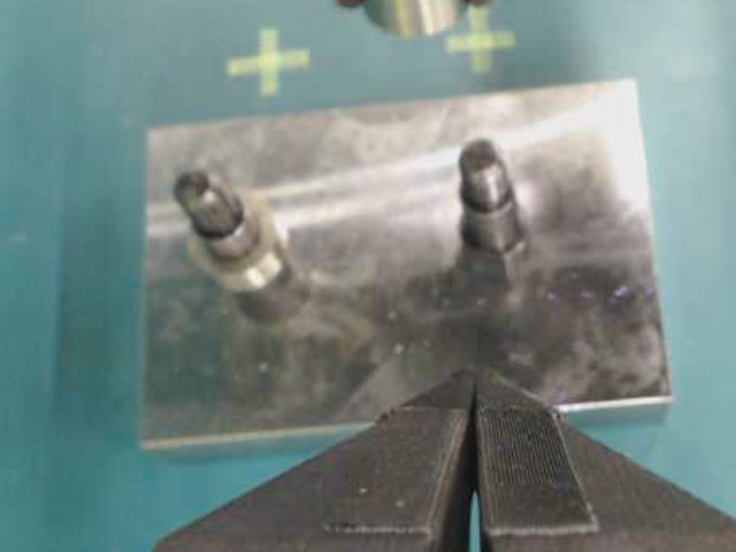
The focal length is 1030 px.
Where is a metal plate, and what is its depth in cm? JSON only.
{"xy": [360, 181], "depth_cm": 30.4}
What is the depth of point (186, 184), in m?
0.246
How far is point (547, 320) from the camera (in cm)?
28.8
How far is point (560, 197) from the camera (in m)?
0.298
